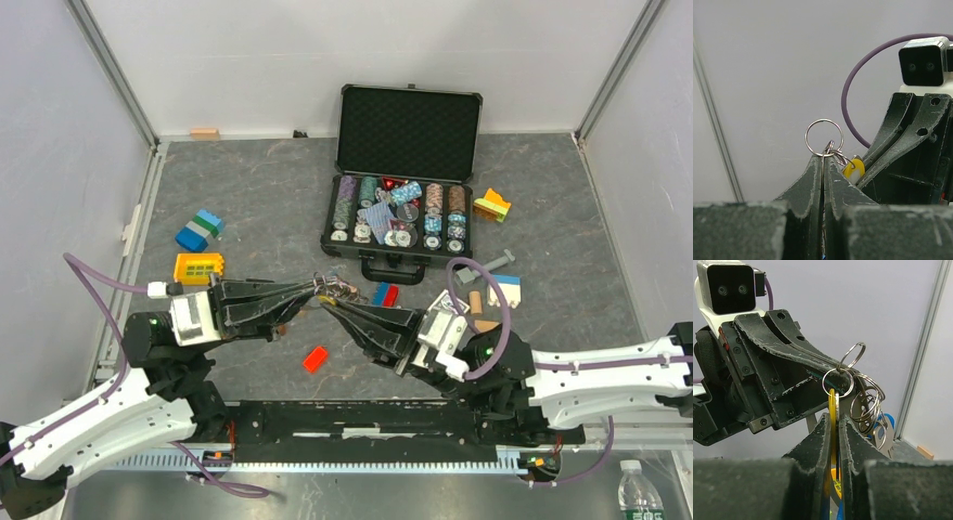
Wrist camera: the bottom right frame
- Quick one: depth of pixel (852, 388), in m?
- 0.142 m
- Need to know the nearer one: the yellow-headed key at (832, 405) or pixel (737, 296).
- the yellow-headed key at (832, 405)
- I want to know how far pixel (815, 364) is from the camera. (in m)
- 0.161 m
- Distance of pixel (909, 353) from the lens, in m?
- 0.901 m
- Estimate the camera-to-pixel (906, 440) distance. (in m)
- 1.005 m
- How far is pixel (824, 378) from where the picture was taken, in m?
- 0.157 m
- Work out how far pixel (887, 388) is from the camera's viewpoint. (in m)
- 0.920 m
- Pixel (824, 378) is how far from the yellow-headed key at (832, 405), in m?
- 0.029 m
